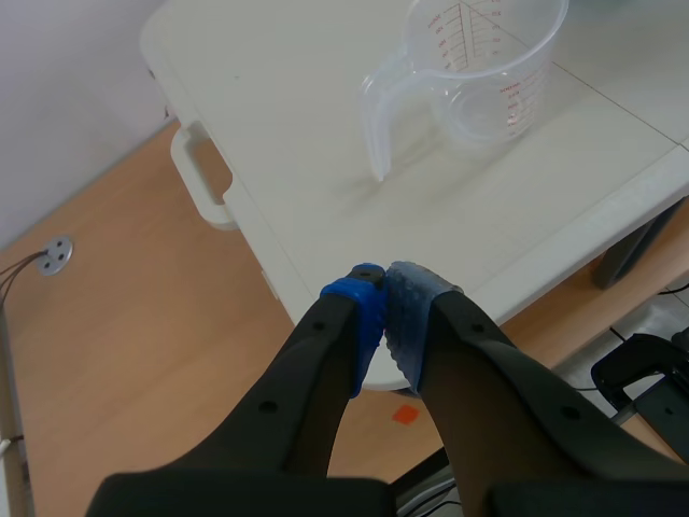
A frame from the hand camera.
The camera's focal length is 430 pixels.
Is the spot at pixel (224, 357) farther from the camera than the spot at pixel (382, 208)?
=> yes
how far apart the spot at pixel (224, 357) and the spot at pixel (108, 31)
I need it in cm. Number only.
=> 51.5
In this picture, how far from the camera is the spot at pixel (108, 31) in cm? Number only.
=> 62.7
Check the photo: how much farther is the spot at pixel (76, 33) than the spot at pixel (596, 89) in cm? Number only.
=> 30.9
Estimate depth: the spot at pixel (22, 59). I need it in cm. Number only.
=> 59.5
